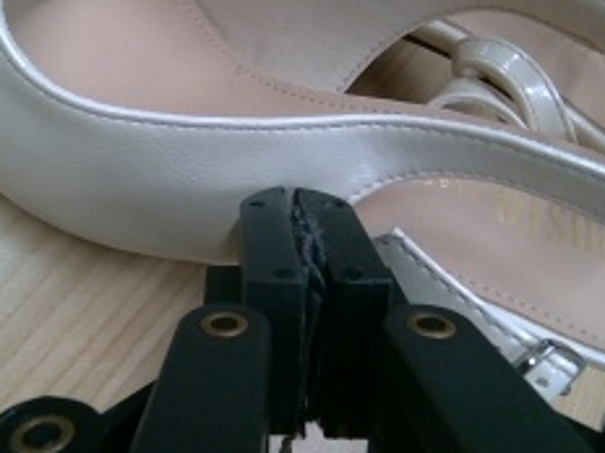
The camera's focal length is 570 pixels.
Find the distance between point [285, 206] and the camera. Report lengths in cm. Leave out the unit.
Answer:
9.6
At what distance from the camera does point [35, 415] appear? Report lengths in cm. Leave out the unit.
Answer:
5.8
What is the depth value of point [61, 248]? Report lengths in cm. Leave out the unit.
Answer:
12.4
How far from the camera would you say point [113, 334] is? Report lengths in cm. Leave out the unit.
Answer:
12.5
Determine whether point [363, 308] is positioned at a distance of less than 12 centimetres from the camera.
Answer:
yes
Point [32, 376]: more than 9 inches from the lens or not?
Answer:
no
